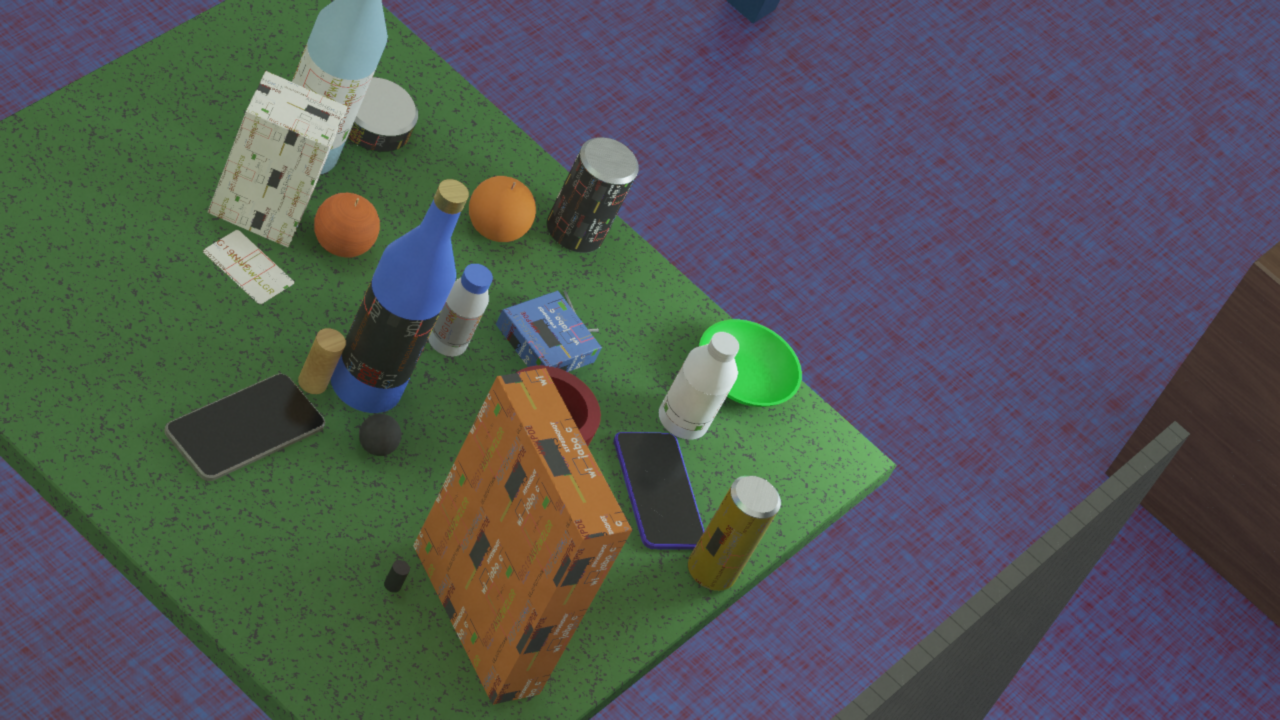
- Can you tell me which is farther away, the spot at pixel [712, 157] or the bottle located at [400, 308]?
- Checking the spot at pixel [712, 157] against the bottle located at [400, 308], the farther from the camera turns out to be the spot at pixel [712, 157].
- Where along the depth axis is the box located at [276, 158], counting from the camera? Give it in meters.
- In camera coordinates, the box located at [276, 158] has a depth of 3.73 m.
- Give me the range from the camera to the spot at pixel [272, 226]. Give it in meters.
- The spot at pixel [272, 226] appears at a camera distance of 3.80 m.
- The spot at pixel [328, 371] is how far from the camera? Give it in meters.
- Along the camera's viewing axis, the spot at pixel [328, 371] is 3.68 m out.
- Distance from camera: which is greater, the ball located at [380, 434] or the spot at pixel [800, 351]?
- Between the ball located at [380, 434] and the spot at pixel [800, 351], the one lying at greater depth is the spot at pixel [800, 351].
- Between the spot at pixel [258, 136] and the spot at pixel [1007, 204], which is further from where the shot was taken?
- From the camera's viewpoint, the farther of the spot at pixel [1007, 204] and the spot at pixel [258, 136] is the spot at pixel [1007, 204].
